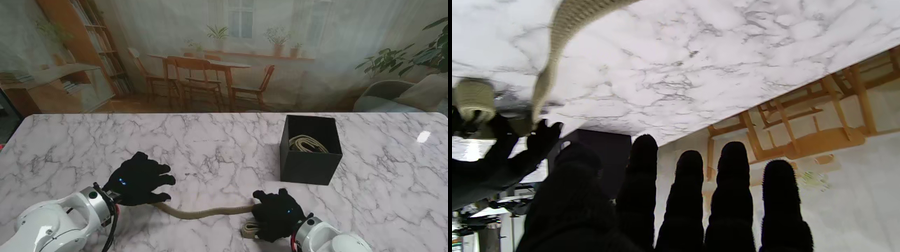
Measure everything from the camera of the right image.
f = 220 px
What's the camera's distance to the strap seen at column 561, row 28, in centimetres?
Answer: 19.3 centimetres
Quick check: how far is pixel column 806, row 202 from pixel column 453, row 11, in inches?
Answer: 26.5 inches
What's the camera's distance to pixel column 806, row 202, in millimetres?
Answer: 534 millimetres
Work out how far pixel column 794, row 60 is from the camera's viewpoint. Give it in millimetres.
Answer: 340 millimetres
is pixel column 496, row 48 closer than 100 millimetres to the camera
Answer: No
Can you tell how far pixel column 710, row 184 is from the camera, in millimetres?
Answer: 694 millimetres
